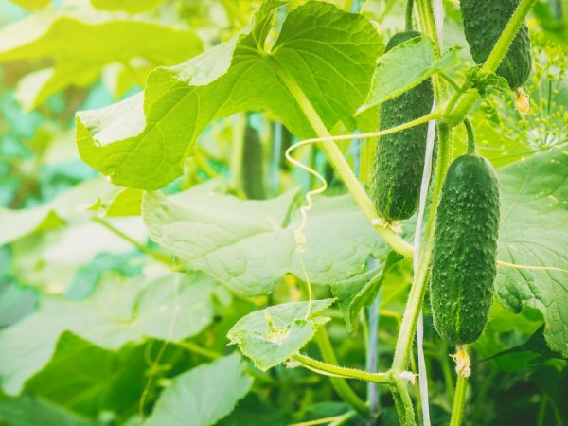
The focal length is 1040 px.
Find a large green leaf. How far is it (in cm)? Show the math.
Pixel: (261, 237)
Opposite edges: (146, 225), (384, 250)
Size in pixels = sqrt((384 - 146)**2 + (250 - 225)**2) = 239 px
Physical size ~ 16.6 cm
Depth = focal length * physical size / size in pixels = 1040 * 16.6 / 239 = 72.2 cm
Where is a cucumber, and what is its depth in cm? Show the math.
Pixel: (466, 250)
Opposite edges: (456, 343), (473, 155)
Size in pixels = sqrt((473 - 456)**2 + (343 - 155)**2) = 189 px
Physical size ~ 9.6 cm
Depth = focal length * physical size / size in pixels = 1040 * 9.6 / 189 = 52.8 cm
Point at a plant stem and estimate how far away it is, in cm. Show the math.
Pixel: (424, 258)
Opposite edges: (399, 372), (449, 128)
Size in pixels = sqrt((449 - 399)**2 + (372 - 128)**2) = 249 px
Physical size ~ 13.5 cm
Depth = focal length * physical size / size in pixels = 1040 * 13.5 / 249 = 56.4 cm
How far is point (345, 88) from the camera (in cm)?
73.4
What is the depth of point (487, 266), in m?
0.531
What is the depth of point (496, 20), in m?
0.555
